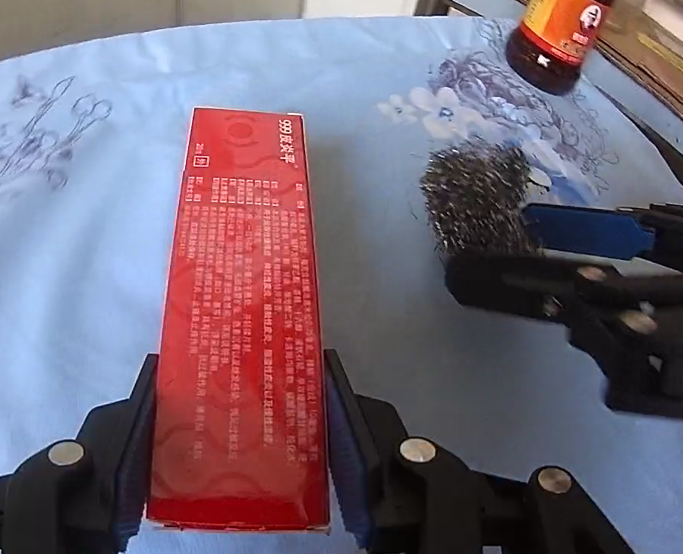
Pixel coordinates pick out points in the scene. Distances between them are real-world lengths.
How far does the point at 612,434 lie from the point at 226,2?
3.019 feet

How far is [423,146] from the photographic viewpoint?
0.793 ft

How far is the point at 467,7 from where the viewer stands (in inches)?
16.53

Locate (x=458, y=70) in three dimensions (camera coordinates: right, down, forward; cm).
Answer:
(8.6, -13.8, 29.4)

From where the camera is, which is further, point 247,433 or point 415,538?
point 247,433

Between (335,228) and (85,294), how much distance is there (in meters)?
0.102

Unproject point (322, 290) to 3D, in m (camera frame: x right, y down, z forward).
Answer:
(-0.007, 0.005, 0.175)

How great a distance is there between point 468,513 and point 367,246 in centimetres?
13.5

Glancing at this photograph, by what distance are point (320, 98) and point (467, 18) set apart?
0.190 metres

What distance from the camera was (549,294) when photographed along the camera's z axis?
11.7 centimetres

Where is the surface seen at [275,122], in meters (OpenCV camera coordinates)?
(-0.022, -0.055, 0.159)

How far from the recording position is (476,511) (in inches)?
2.71

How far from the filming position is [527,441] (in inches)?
6.31

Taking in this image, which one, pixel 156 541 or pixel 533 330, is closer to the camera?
pixel 156 541

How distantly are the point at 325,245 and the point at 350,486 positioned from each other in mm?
115

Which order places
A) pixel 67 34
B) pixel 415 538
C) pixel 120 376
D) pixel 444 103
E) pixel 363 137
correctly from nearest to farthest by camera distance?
pixel 415 538, pixel 120 376, pixel 363 137, pixel 444 103, pixel 67 34

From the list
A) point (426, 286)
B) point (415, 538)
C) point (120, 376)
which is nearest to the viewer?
point (415, 538)

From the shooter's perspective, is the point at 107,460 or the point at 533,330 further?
the point at 533,330

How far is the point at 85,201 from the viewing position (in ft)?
0.553

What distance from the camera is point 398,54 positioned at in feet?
0.923

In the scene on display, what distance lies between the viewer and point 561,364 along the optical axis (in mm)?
184

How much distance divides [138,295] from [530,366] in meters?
0.155

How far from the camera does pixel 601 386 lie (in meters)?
0.183
